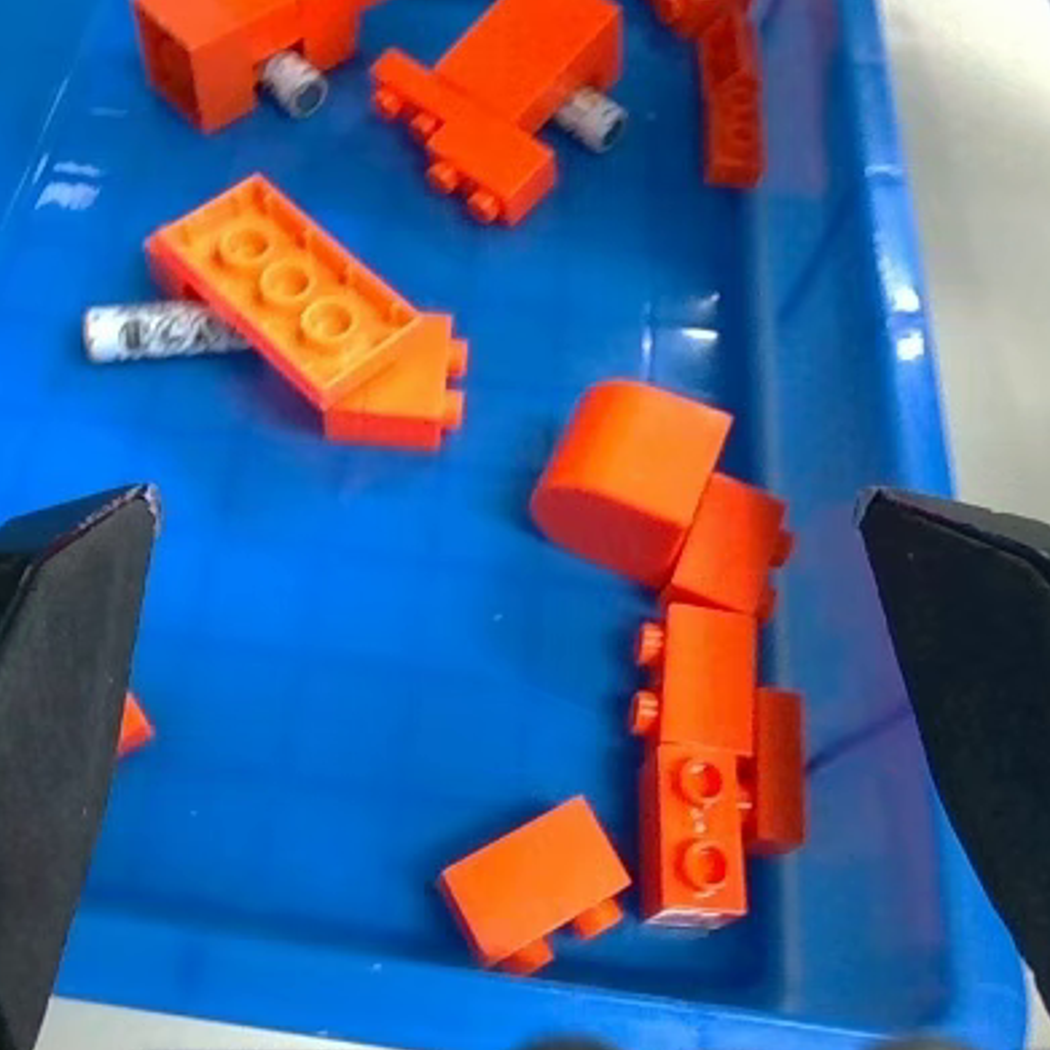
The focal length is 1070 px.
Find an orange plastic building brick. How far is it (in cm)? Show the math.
Position in the image: (551, 871)
Opposite edges: (464, 934), (613, 849)
Size in the image = √((613 - 464)² + (934 - 849)²) = 172 px
Actual size ≈ 2.9 cm
Depth = focal length × actual size / size in the image = 1070 × 2.9 / 172 = 18.0 cm
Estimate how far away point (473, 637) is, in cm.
21.8
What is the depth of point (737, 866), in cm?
18.1
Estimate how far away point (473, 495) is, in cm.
23.4
